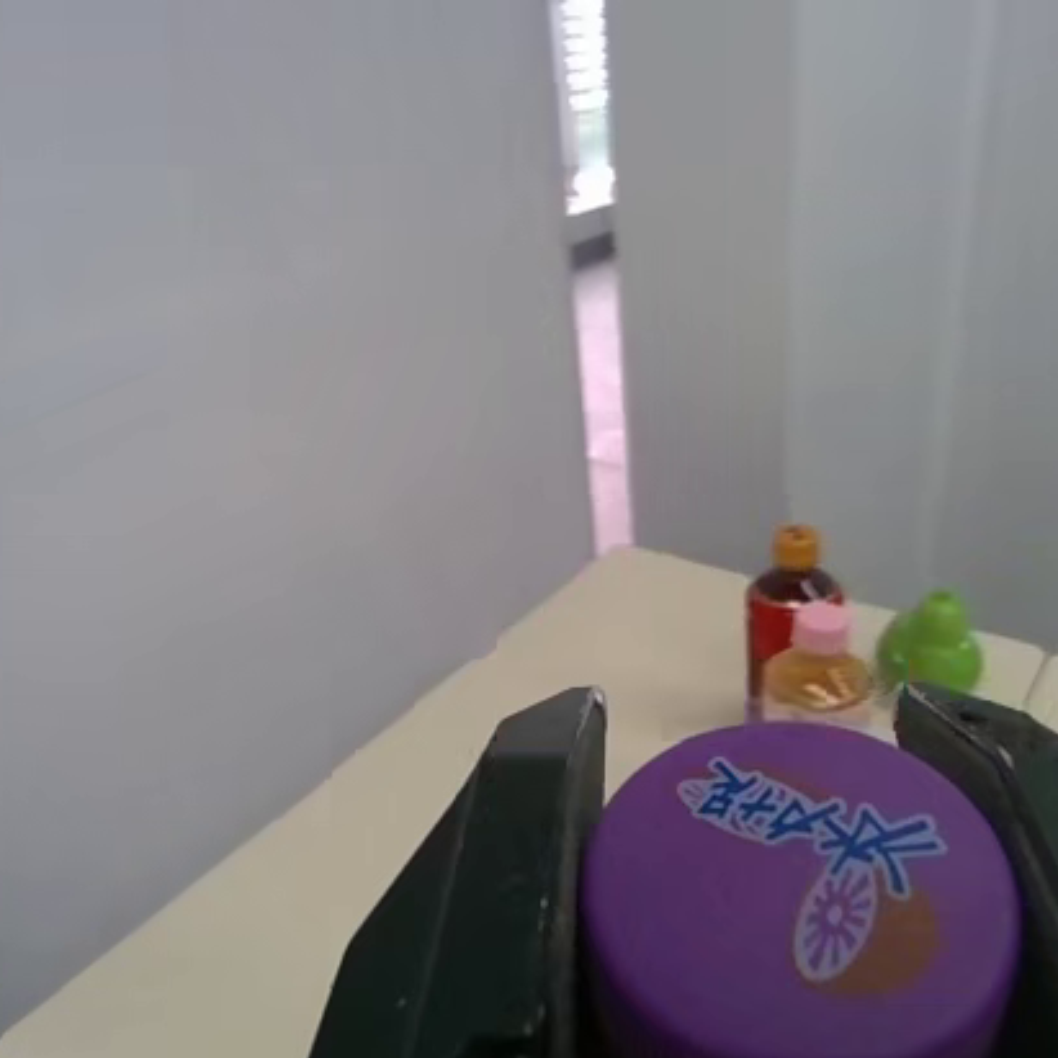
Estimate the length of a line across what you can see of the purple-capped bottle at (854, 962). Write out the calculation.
True size ≈ 2.7 cm
Edge pixels: (593, 962), (1015, 962)
Size in the image = 1015 - 593 = 422 px
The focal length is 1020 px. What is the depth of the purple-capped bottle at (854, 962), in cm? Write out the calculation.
Distance from the camera = focal length · true size / size in the image = 1020 · 2.7 / 422 = 6.5 cm
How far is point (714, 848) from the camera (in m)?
0.072
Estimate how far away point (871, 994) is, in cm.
6.3
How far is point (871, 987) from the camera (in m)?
0.063
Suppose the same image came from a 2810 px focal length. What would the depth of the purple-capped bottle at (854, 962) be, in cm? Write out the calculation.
Distance from the camera = focal length · true size / size in the image = 2810 · 2.7 / 422 = 18.0 cm
